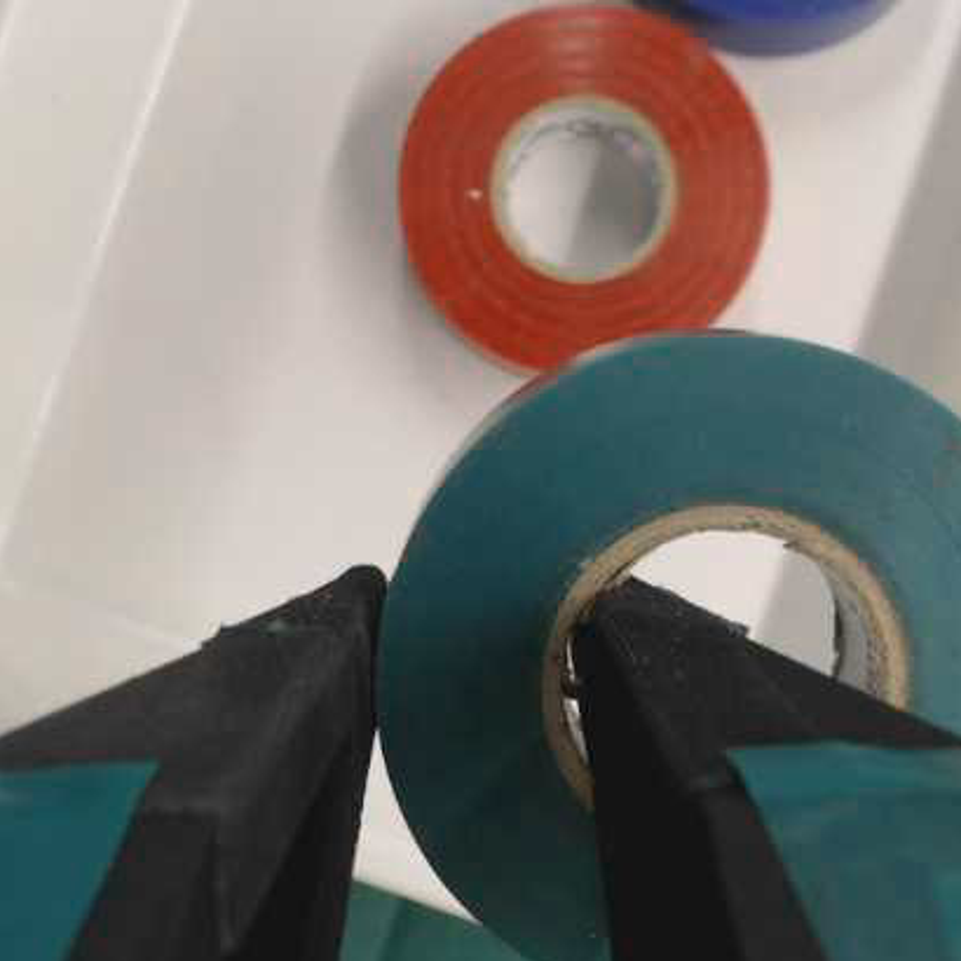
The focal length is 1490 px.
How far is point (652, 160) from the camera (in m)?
0.298
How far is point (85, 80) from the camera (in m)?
0.304
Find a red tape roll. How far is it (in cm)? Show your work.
Position in the image: (626, 69)
Edge pixels: (404, 227), (757, 131)
Span in pixels = √((757 - 404)² + (227 - 131)²) = 366 px
Actual span ≈ 7.2 cm
Depth = focal length × actual span / span in pixels = 1490 × 7.2 / 366 = 29.3 cm
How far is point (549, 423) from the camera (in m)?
0.135
